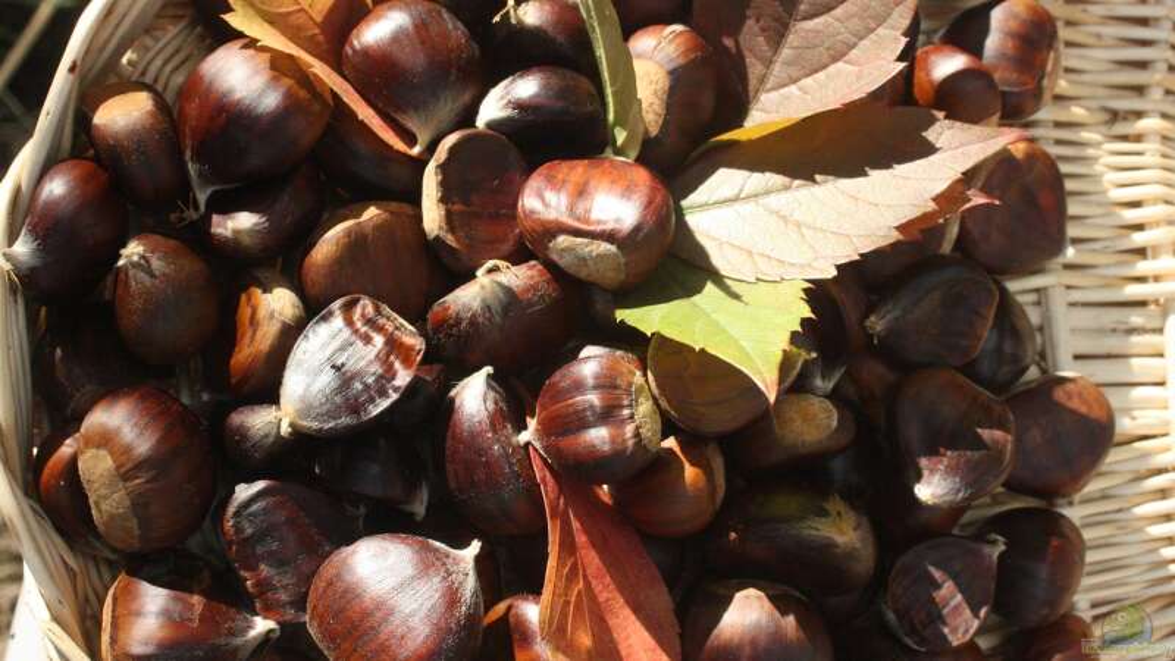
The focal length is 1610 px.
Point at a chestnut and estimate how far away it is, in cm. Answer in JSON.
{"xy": [491, 459], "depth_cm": 29.9}
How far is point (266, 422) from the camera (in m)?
0.30
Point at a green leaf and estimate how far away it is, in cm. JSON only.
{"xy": [720, 316], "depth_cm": 29.4}
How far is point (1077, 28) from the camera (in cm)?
37.8
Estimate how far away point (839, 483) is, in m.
0.32
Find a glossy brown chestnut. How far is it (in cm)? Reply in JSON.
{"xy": [144, 469], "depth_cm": 29.4}
